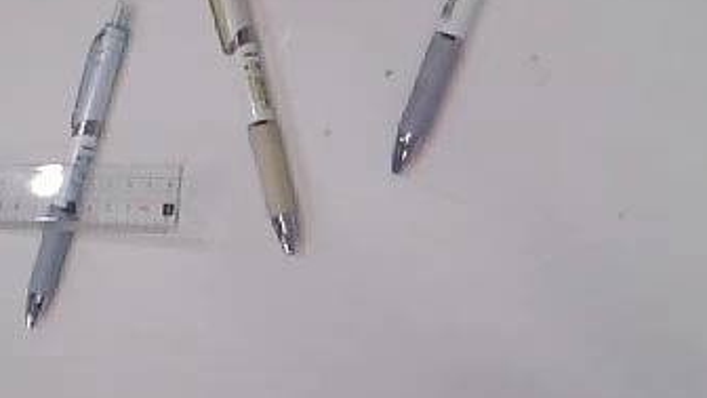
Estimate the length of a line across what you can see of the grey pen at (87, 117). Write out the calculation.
Actual size ≈ 15.1 cm
Endpoints: (29, 327), (120, 3)
Size in the image = √((120 - 29)² + (327 - 3)²) = 337 px
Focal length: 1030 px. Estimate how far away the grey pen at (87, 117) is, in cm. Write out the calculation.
Depth = focal length × actual size / size in the image = 1030 × 15.1 / 337 = 46.2 cm
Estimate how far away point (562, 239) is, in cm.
38.3
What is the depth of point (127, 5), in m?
0.462
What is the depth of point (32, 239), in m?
0.474
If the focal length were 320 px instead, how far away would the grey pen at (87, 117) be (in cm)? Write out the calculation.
Depth = focal length × actual size / size in the image = 320 × 15.1 / 337 = 14.3 cm
